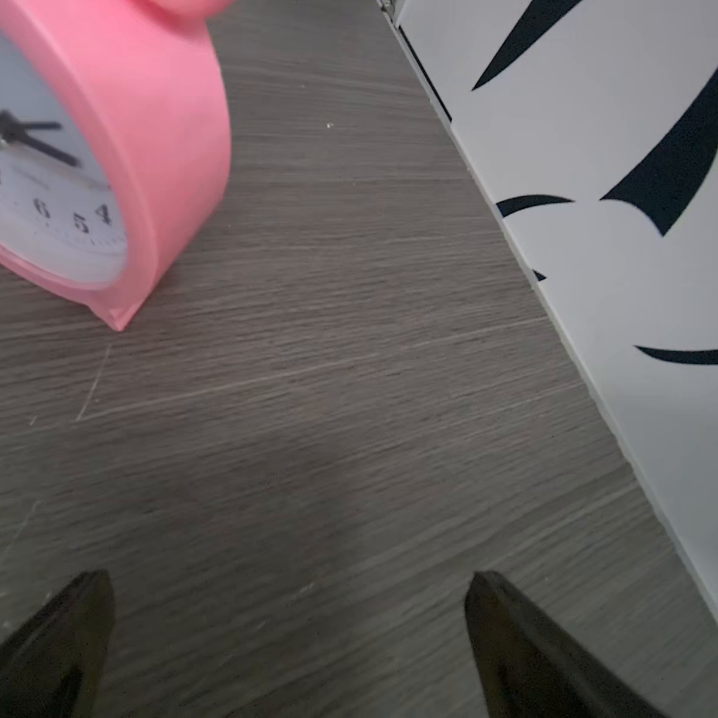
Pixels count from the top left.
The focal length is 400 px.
For the arm to point straight at the pink alarm clock at x=45, y=183, its up/down shift in the gripper's own frame is 79 mm up.
In the pointing direction, the distance still to close between the jaws and the pink alarm clock at x=45, y=183 is 59 mm.
To line up with the pink alarm clock at x=45, y=183, the gripper must shift left.
